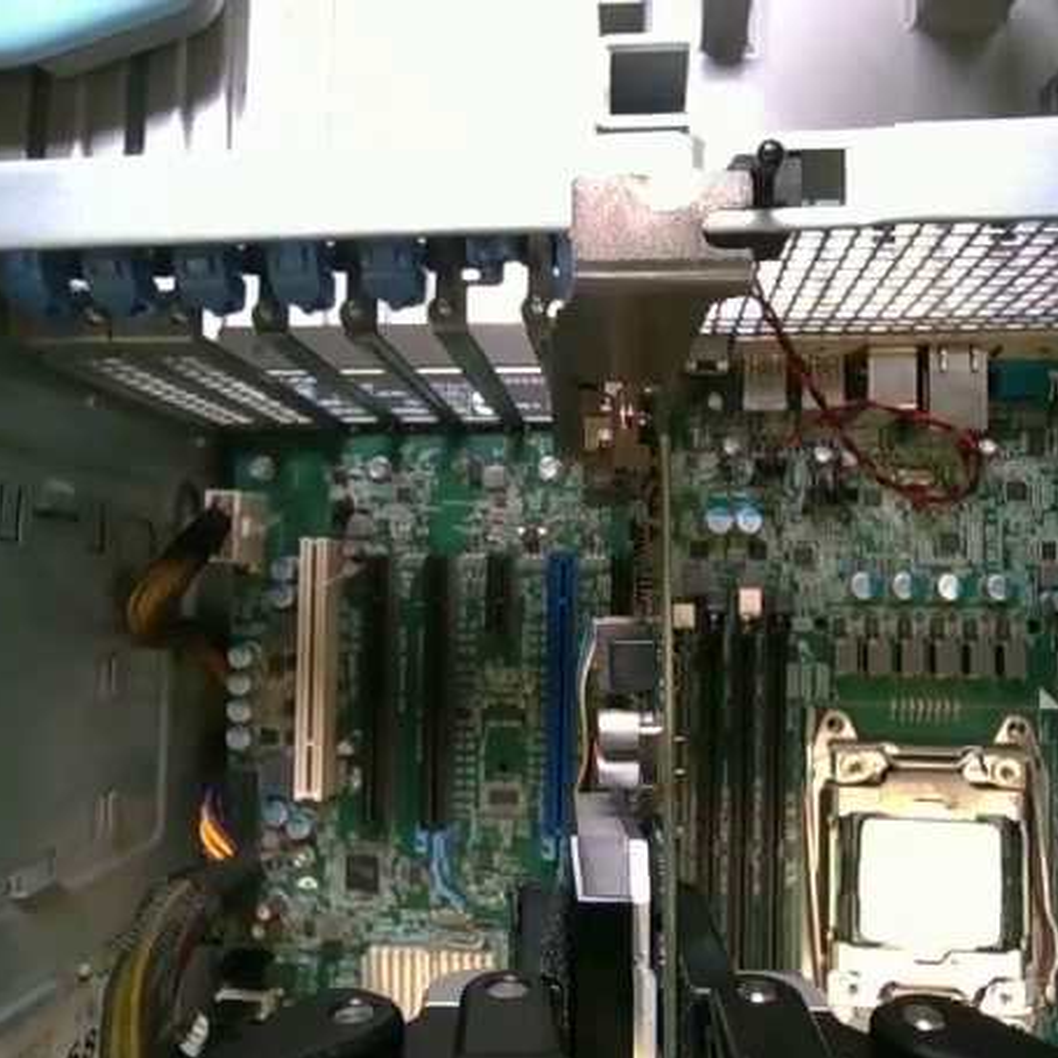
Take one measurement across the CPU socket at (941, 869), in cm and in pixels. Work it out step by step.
True size ≈ 7.3 cm
Endpoints: (809, 869), (1049, 869)
Size in the image = 1049 − 809 = 240 px
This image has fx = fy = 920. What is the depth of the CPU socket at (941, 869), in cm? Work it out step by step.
Depth = focal length × true size ÷ size in the image = 920 × 7.3 ÷ 240 = 28.0 cm
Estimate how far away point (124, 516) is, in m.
0.267
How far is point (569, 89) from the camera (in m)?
0.331
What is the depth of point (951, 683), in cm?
29.1
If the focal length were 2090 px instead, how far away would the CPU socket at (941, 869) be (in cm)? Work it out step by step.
Depth = focal length × true size ÷ size in the image = 2090 × 7.3 ÷ 240 = 63.6 cm
